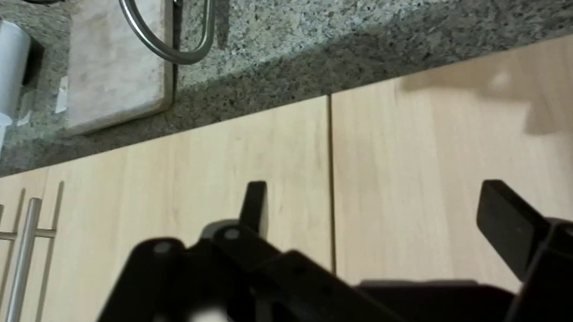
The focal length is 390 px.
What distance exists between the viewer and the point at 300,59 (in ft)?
2.347

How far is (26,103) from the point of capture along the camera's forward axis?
1.277 m

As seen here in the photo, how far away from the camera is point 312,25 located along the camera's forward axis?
71.7cm

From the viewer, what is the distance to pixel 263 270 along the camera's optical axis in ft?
0.301

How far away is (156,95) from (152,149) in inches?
19.59

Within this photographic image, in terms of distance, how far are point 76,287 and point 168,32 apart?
65.2 centimetres

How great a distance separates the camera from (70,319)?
40.5cm

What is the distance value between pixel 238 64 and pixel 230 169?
0.511m

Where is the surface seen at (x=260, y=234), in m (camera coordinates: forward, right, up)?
(0.126, -0.008, -0.023)

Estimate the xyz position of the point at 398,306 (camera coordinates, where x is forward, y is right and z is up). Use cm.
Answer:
(8.6, 2.5, -3.2)

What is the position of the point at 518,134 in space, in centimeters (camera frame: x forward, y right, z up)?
(21.9, 13.3, 1.5)

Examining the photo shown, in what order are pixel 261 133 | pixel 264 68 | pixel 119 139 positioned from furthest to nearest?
pixel 119 139, pixel 264 68, pixel 261 133

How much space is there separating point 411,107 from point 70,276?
385 millimetres

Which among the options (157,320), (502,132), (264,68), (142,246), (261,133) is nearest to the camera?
(157,320)

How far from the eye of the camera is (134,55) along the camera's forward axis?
0.926 metres

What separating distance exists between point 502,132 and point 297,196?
14.2cm

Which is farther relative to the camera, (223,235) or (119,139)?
(119,139)

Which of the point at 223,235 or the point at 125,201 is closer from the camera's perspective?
the point at 223,235

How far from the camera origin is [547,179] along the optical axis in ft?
0.675

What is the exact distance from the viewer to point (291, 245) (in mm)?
284

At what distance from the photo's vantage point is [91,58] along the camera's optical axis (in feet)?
3.364

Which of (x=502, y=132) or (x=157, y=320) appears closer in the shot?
(x=157, y=320)

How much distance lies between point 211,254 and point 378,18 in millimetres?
619
